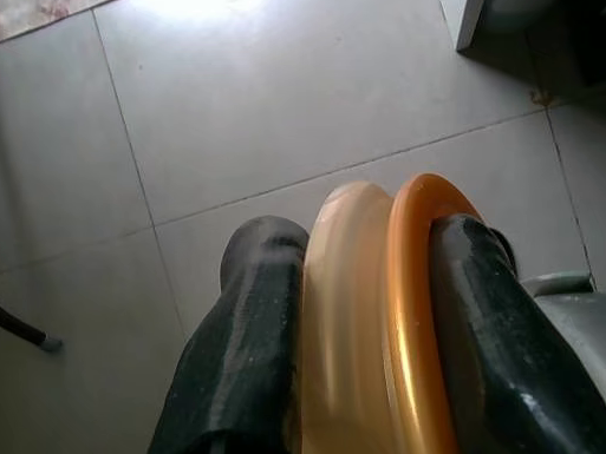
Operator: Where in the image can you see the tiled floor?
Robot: (301, 77)
